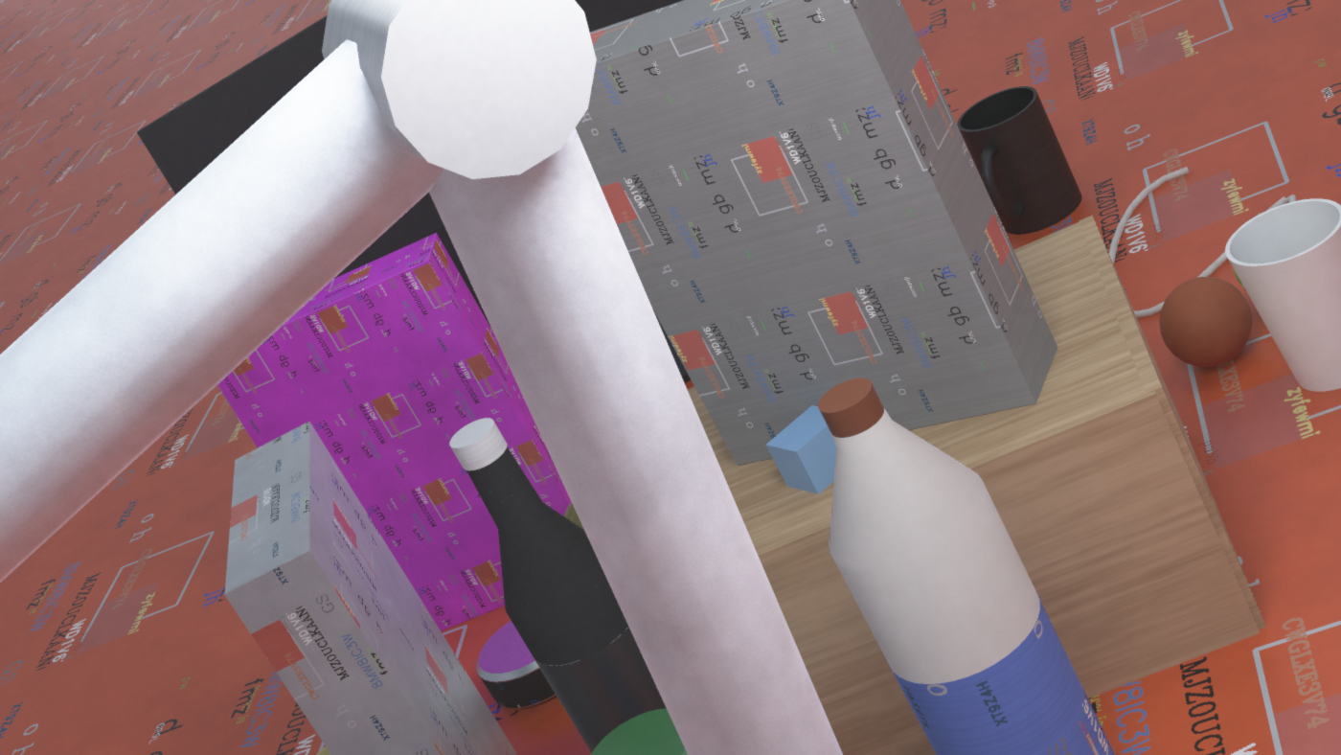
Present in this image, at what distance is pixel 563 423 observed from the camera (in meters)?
0.922

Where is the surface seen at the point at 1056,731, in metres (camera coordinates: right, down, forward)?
(0.205, 0.188, 1.200)

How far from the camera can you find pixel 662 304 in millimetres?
1389

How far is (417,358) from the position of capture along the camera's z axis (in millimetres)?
1727

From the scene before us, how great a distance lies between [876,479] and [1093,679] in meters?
0.299

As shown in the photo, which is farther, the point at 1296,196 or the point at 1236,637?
the point at 1296,196

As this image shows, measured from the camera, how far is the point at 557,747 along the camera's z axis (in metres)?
1.606

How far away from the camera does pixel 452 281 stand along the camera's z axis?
1.727 metres

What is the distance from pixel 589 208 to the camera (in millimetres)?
897

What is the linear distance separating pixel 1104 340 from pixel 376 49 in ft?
2.124

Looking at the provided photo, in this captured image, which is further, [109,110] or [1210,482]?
[109,110]

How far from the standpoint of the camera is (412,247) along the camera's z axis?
5.682 feet

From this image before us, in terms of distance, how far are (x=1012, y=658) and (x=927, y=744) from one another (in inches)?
9.08

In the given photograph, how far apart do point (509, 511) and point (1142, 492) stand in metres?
0.375

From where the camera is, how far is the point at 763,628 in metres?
0.971

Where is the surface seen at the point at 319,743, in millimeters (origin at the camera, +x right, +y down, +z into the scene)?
(-275, 287, 1772)

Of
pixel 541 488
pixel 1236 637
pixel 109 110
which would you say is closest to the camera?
pixel 1236 637
